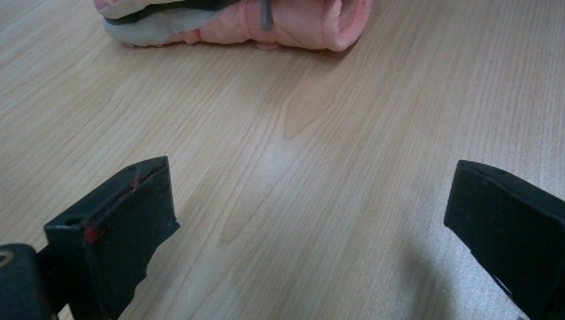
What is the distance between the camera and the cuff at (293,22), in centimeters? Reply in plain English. Seen from the camera, the cuff at (293,22) lies at a depth of 16.1cm.
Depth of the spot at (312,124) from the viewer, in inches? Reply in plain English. The spot at (312,124) is at a depth of 5.9in.
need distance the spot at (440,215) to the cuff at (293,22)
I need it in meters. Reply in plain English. The segment joining the spot at (440,215) and the cuff at (293,22) has a length of 0.123m.
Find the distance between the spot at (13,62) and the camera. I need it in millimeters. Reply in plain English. The distance from the camera to the spot at (13,62) is 246mm.
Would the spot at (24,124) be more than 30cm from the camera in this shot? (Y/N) N
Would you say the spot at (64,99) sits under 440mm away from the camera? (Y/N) Y
